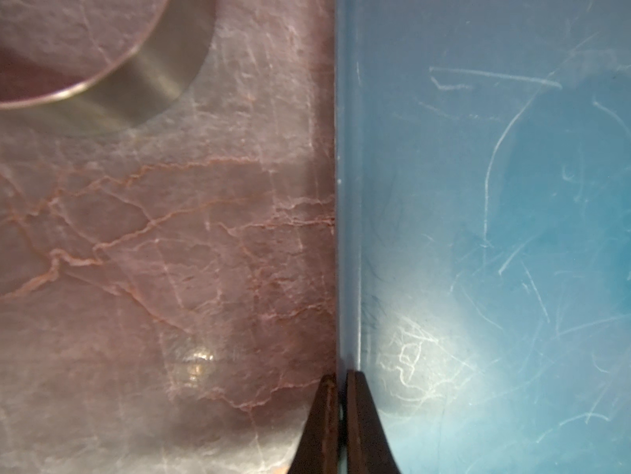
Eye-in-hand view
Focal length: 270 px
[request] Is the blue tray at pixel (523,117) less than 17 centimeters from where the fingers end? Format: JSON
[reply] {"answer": true}
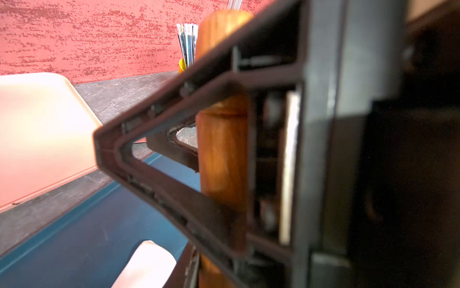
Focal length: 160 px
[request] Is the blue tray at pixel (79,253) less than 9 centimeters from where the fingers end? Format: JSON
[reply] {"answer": false}
